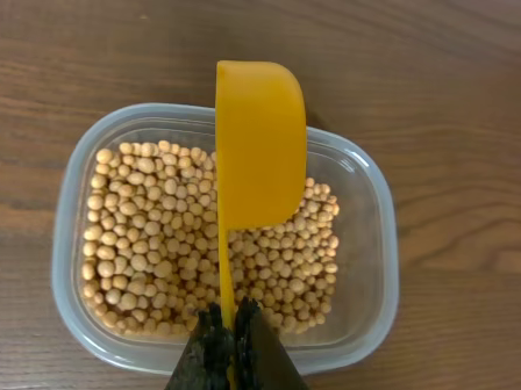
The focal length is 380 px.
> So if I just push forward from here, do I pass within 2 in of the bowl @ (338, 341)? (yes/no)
No.
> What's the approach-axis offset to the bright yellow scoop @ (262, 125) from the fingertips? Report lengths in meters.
Roughly 0.045 m ahead of the tips.
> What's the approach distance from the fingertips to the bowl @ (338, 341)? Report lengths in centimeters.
6.6 cm.
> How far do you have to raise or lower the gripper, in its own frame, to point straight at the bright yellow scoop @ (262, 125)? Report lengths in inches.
Go 1.8 in up.
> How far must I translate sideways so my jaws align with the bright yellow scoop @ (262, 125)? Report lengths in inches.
0.5 in to the right, approximately.
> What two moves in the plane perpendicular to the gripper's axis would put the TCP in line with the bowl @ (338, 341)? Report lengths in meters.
Shift 0.056 m to the right and 0.063 m down.
